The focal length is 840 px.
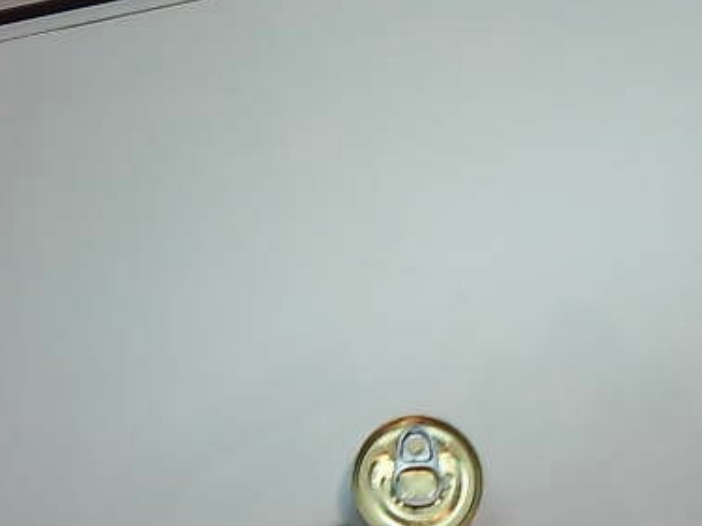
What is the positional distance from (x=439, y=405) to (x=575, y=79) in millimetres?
245

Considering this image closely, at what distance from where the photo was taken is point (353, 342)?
0.431 meters

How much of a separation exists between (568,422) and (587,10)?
0.305m

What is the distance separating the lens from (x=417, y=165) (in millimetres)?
493

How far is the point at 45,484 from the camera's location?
1.301ft

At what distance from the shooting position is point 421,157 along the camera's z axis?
49.6cm

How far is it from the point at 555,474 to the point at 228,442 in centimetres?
15.2

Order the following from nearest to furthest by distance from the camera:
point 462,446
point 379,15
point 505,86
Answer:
point 462,446 → point 505,86 → point 379,15

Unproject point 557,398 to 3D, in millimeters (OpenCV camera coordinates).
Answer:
(102, 67, 413)

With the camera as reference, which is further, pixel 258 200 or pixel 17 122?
pixel 17 122

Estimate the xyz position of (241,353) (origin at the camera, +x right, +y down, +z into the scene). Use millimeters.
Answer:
(-53, 44, 429)

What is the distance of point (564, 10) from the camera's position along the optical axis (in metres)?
0.567

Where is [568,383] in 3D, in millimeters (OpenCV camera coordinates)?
(108, 60, 417)

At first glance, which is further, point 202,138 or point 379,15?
point 379,15

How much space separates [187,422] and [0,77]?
0.257 m

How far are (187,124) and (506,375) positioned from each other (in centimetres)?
24.0

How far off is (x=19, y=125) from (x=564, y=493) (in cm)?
36.2

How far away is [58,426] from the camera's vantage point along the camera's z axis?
41.1cm

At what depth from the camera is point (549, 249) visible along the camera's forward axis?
1.511 ft

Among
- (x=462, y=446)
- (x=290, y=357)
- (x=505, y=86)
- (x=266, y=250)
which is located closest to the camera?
(x=462, y=446)

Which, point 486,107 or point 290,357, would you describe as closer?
point 290,357

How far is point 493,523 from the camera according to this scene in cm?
38.1

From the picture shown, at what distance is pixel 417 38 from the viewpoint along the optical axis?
55.1cm
